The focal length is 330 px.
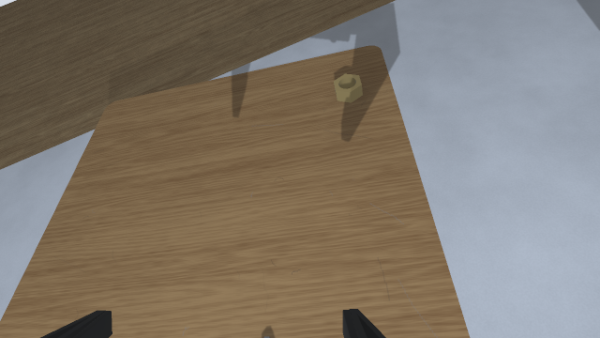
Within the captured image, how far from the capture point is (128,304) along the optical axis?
0.618ft

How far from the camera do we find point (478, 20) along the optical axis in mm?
269

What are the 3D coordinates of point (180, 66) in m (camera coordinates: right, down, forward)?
(-0.697, -0.599, 1.932)

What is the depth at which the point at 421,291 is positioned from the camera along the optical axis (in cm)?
15.7

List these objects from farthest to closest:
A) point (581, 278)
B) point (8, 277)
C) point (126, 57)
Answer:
point (126, 57) > point (8, 277) > point (581, 278)

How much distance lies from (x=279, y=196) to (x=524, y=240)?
0.433ft

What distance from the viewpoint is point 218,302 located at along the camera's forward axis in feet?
0.580

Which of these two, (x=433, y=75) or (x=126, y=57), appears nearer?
(x=433, y=75)

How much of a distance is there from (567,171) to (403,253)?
9.9 centimetres

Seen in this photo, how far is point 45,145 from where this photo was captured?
69.48 inches

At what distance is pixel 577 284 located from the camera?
0.145 metres

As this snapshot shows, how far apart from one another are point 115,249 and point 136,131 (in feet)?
0.365

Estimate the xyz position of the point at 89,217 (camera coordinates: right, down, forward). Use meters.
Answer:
(-0.150, 0.034, 0.236)

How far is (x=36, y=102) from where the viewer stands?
2.070 m

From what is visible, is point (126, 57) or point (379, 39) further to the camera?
point (126, 57)

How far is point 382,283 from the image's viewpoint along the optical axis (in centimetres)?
16.3

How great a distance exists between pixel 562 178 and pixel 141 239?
248 mm
